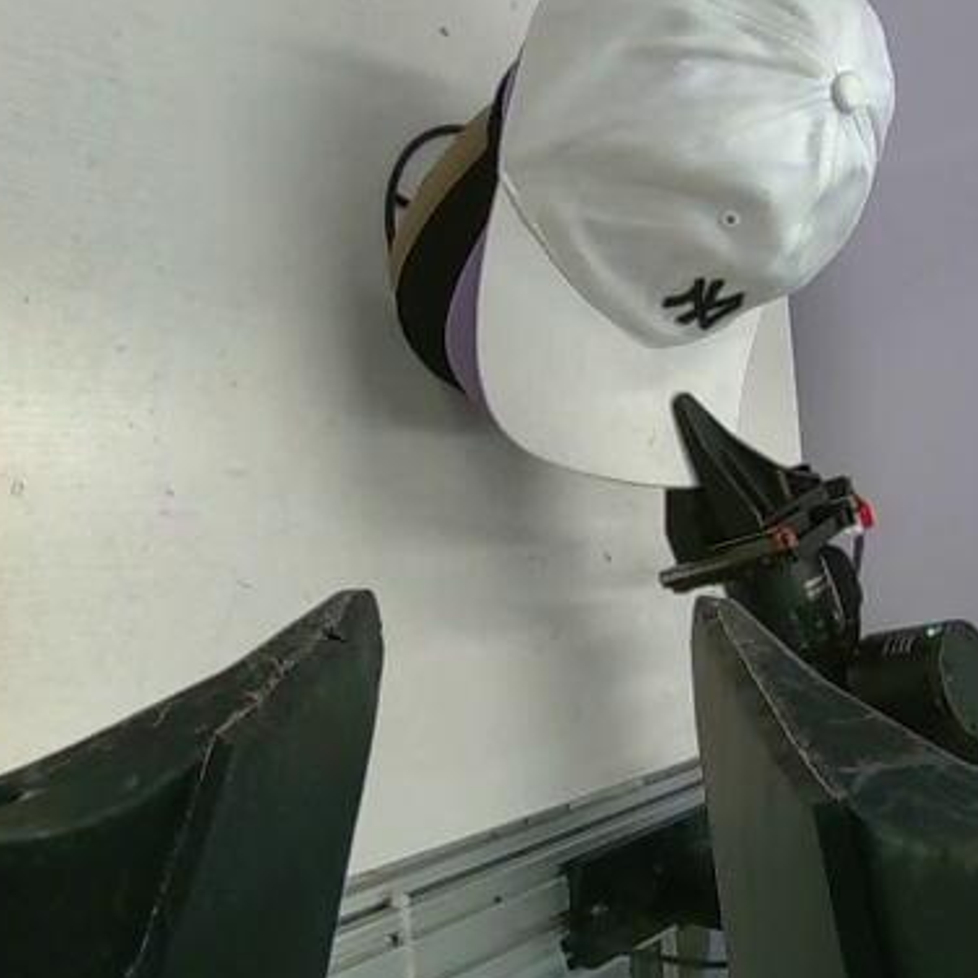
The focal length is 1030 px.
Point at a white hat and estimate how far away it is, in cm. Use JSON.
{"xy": [698, 115], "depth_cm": 42.2}
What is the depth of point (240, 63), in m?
0.513
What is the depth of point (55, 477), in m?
0.434
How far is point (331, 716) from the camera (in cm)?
12.0
